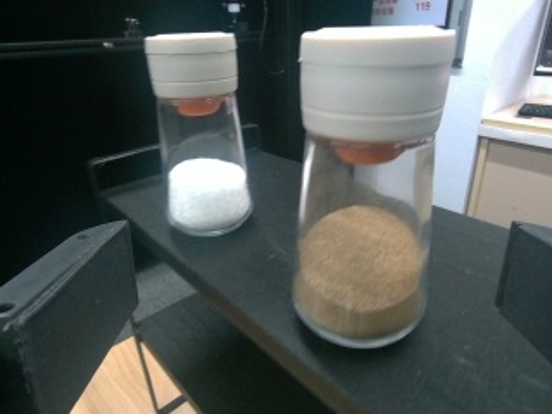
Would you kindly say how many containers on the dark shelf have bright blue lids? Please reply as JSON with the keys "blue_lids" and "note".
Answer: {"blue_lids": 0, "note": "The lids are white, not blue."}
Does the brown shaker at (366, 181) or the white shaker at (202, 130) sit farther from the camera? Return JSON.
Answer: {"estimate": "white shaker"}
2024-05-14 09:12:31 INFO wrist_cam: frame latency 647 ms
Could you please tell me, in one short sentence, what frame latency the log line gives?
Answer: The frame latency is 647 ms.
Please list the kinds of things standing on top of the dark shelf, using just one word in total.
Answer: Jars
How far apart, point to point, are point (43, 109) and point (382, 197) in millimeters? Return JSON.
Answer: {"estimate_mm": 1240}
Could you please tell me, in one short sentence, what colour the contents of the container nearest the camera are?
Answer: The contents are brown.
distance from camera to point (43, 109) in millimeters? Return JSON.
Answer: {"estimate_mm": 1115}
What is the distance between the camera and point (406, 235) in millimeters? Return JSON.
Answer: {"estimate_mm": 164}
